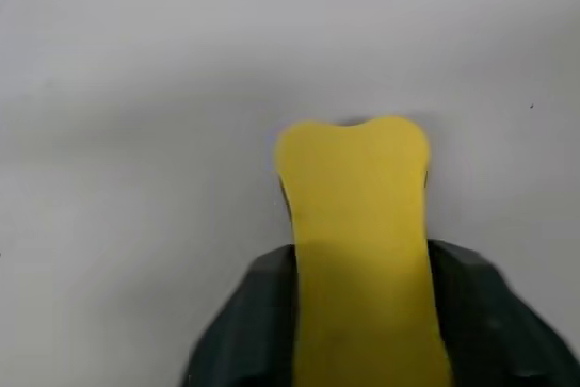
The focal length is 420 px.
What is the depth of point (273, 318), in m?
0.069
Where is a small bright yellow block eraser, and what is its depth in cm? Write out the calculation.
Location: (369, 350)
Opposite edges: (299, 277), (428, 268)
Apparent size = √((428 - 299)² + (277 - 268)²) = 129 px
Real size ≈ 2.8 cm
Distance = focal length · real size / apparent size = 420 · 2.8 / 129 = 9.1 cm
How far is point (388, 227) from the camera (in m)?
0.092
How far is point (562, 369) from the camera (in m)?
0.063
